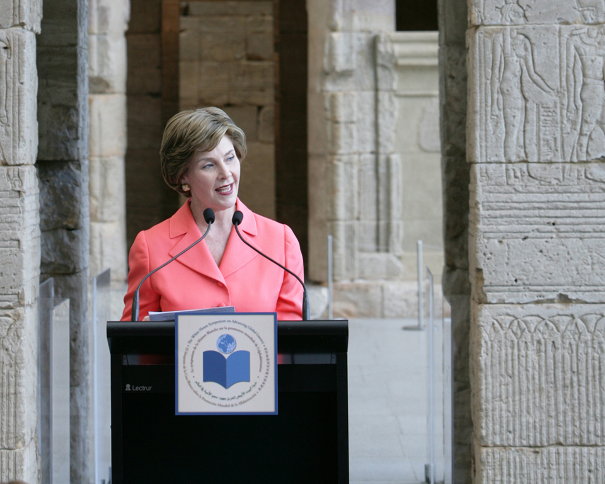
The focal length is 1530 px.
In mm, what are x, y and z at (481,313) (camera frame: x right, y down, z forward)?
(710, 284, 6082)

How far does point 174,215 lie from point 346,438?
1717mm

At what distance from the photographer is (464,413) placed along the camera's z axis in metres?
7.08

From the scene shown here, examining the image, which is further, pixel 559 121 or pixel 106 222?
pixel 106 222

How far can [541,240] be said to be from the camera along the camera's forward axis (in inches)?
238

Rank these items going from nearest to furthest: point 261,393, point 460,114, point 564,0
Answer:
point 261,393 → point 564,0 → point 460,114

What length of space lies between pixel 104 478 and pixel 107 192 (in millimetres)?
8565

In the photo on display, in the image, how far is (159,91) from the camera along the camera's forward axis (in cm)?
1917

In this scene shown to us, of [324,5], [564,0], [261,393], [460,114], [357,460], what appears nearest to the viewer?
[261,393]

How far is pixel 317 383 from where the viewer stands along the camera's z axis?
177 inches

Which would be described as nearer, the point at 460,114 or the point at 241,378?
the point at 241,378

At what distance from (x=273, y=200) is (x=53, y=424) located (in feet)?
37.8

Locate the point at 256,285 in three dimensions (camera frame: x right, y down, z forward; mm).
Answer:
(-168, 159, 5566)

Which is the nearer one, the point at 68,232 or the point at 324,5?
the point at 68,232

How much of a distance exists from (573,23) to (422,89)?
10.9 m

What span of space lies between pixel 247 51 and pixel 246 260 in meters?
12.8

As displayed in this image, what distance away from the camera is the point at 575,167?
19.8 ft

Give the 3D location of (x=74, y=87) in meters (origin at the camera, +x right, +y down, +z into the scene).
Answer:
(-1.10, -0.74, 7.40)

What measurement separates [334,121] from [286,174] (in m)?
2.72

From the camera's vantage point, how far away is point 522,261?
605 cm

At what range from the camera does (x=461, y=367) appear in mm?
7039

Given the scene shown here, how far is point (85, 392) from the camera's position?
7895 millimetres

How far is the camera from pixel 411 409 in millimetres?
11141
